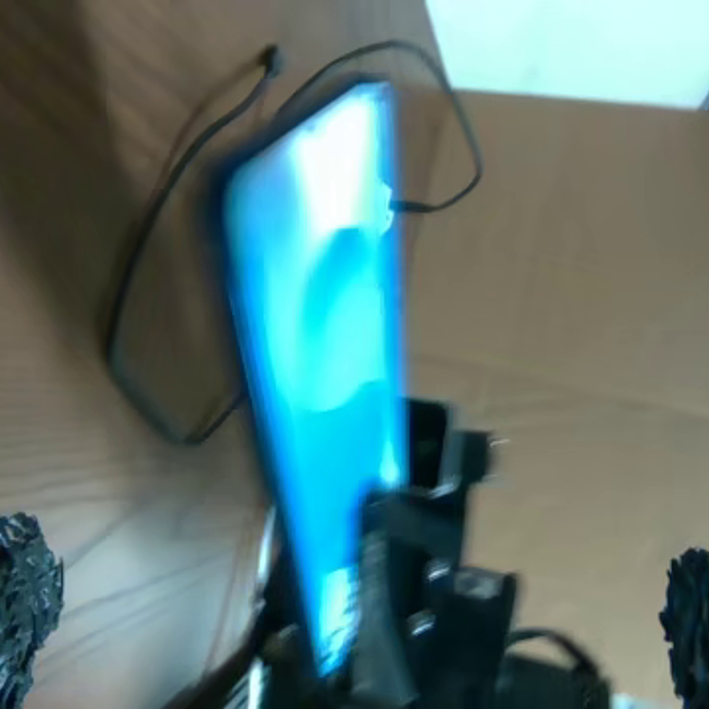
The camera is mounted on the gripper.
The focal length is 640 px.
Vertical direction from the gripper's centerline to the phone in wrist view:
up
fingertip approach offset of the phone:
5 centimetres
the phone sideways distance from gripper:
left by 1 centimetre
